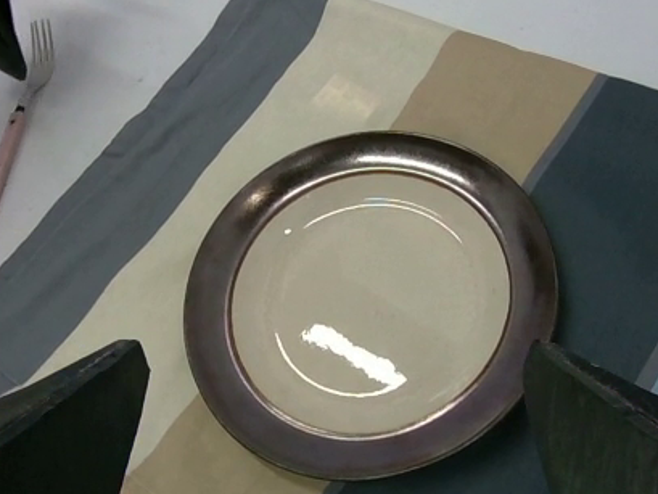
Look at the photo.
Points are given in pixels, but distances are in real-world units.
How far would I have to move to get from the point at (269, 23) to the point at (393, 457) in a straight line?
The point at (269, 23) and the point at (393, 457) sit about 37.6 centimetres from each other.

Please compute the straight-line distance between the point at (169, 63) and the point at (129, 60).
As the crow flies, the point at (169, 63) to the point at (129, 60) is 4.4 centimetres.

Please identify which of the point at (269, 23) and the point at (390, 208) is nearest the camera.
Of the point at (269, 23) and the point at (390, 208), nearest the camera position is the point at (390, 208).

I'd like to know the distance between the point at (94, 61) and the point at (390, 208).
Measured in 3D, the distance from the point at (94, 61) to the point at (390, 208) is 33.9 centimetres.

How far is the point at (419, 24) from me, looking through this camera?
In this image, the depth of the point at (419, 24) is roughly 49.0 centimetres.

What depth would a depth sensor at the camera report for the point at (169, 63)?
The point at (169, 63) appears at a camera distance of 55.5 centimetres.

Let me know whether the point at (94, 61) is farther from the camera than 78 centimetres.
no

